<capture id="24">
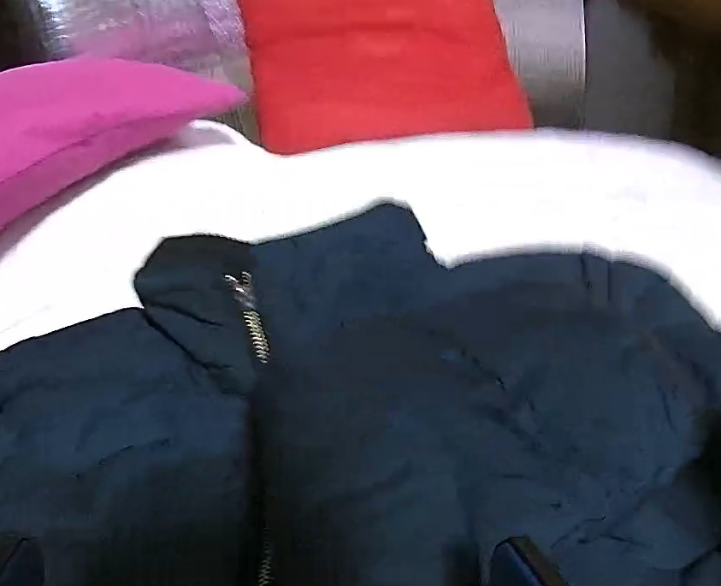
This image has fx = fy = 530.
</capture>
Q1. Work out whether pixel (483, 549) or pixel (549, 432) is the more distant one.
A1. Pixel (549, 432)

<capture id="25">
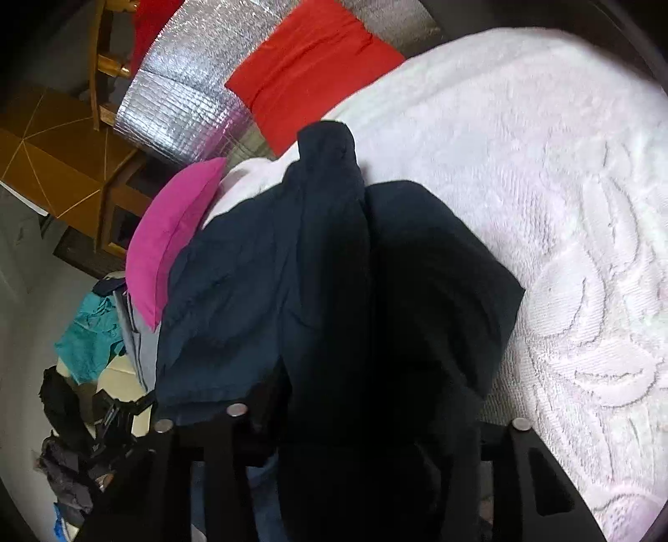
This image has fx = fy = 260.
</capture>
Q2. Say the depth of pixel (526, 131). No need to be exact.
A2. ~0.11 m

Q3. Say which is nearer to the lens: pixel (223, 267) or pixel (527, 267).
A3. Pixel (527, 267)

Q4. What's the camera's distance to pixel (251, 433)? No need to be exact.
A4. ~0.07 m

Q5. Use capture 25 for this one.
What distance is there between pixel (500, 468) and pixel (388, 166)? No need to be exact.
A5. ~0.21 m

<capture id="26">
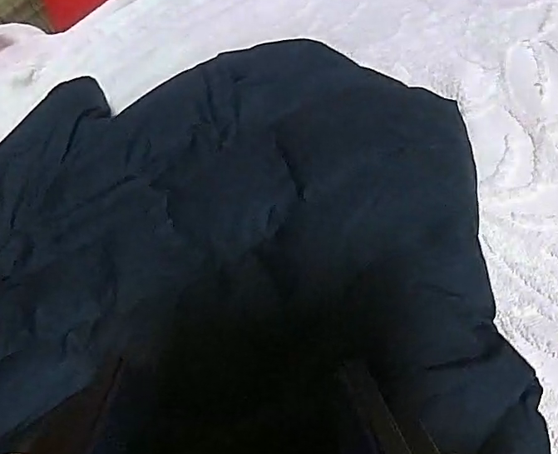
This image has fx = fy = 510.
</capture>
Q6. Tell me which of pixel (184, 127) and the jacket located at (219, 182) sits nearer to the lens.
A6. The jacket located at (219, 182)

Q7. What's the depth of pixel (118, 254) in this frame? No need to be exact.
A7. ~0.22 m

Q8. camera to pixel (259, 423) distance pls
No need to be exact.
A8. ~0.15 m

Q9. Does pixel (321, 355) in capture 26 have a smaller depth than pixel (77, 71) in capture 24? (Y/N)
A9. Y

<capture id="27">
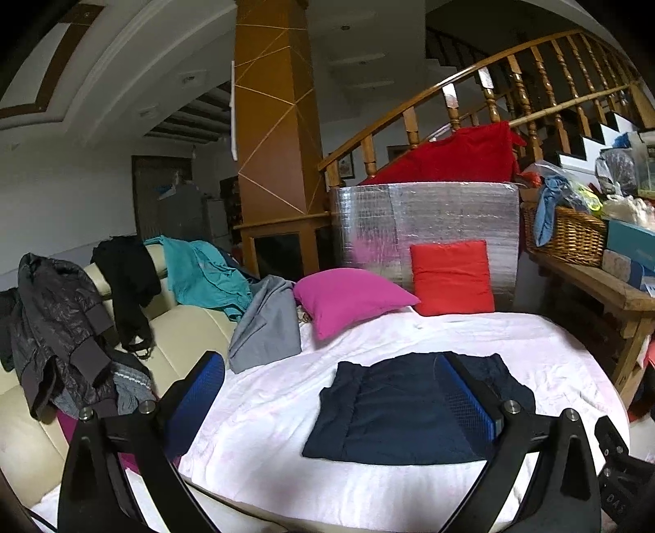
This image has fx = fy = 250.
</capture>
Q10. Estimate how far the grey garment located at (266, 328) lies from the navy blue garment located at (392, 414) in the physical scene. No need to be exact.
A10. ~0.54 m

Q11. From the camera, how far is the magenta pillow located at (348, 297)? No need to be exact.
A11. ~0.83 m

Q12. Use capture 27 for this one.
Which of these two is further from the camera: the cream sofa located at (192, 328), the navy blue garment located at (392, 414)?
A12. The cream sofa

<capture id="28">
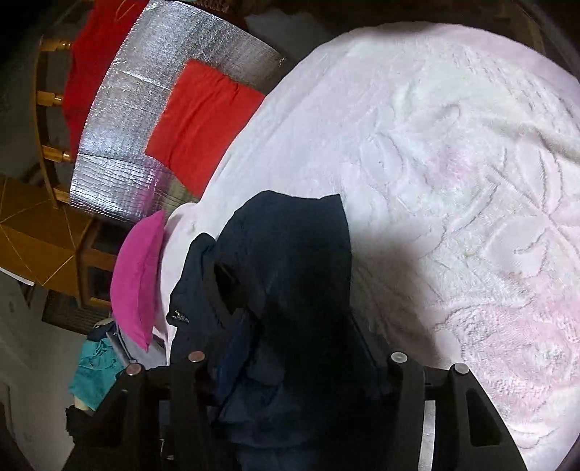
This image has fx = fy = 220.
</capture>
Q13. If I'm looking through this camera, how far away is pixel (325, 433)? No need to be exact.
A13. ~0.08 m

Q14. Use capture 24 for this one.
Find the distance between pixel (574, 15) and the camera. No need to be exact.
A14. ~0.73 m

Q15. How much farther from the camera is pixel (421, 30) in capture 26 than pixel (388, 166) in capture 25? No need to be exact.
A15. 0.10 m

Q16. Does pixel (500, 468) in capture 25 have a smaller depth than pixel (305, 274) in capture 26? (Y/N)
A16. Y

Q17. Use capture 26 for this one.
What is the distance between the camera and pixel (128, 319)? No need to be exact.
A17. ~0.20 m

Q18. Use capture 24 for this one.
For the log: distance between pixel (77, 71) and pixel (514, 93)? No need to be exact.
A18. ~0.60 m

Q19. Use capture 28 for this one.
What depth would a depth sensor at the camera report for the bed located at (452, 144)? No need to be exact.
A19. ~0.12 m

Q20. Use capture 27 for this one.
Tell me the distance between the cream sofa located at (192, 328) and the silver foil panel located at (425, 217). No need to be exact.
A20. ~1.09 m

